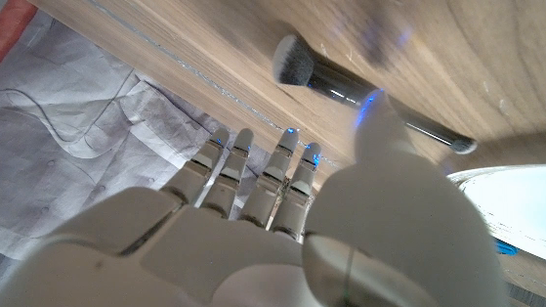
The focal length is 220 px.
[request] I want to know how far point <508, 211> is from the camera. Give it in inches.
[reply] 9
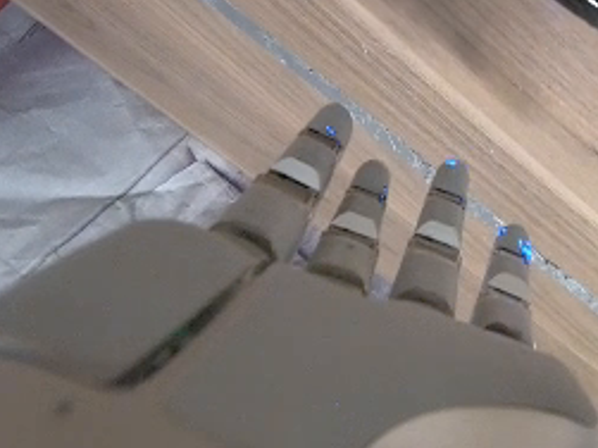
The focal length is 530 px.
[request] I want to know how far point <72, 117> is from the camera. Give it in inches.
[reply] 23
